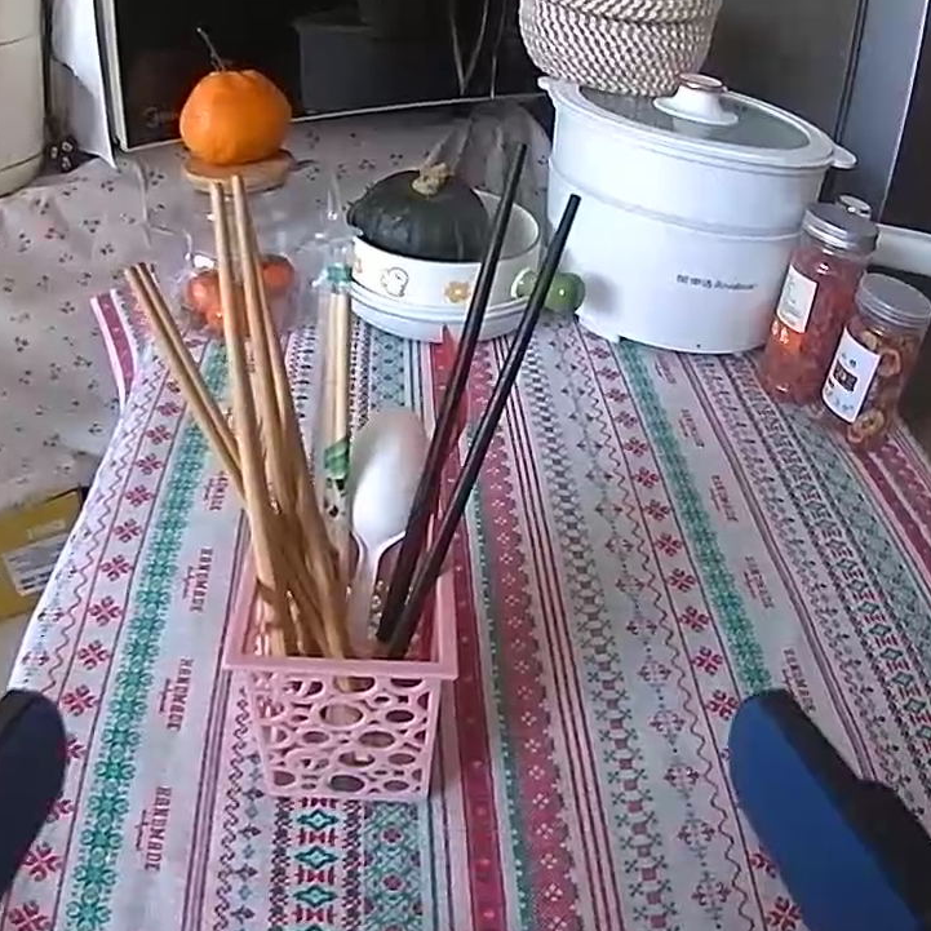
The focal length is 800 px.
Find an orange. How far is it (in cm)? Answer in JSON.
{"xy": [236, 116], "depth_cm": 50.4}
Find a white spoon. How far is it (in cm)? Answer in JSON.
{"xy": [385, 478], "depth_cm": 29.4}
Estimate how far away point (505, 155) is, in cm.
82.3
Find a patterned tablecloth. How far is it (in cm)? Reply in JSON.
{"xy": [598, 646], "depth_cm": 38.1}
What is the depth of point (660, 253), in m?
0.53
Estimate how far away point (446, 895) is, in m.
0.28
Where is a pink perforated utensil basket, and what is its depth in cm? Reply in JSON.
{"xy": [349, 719], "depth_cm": 27.5}
